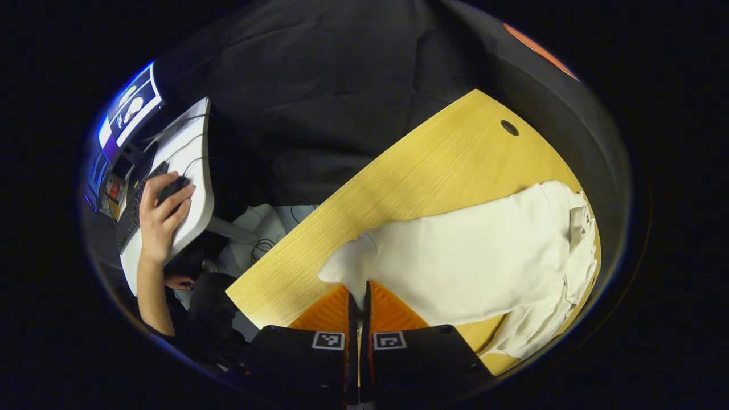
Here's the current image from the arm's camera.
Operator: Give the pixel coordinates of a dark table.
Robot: not found
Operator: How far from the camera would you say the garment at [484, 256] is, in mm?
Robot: 185 millimetres
